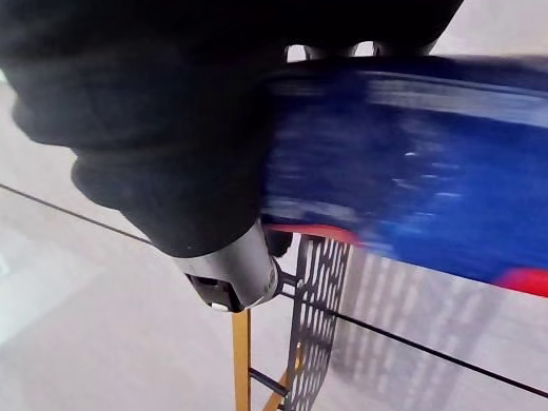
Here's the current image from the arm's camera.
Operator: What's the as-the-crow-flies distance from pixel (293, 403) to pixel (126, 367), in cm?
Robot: about 48.3 centimeters
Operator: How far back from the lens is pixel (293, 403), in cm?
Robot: about 21.4 centimeters
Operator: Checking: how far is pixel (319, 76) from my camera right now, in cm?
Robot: about 7.4 centimeters
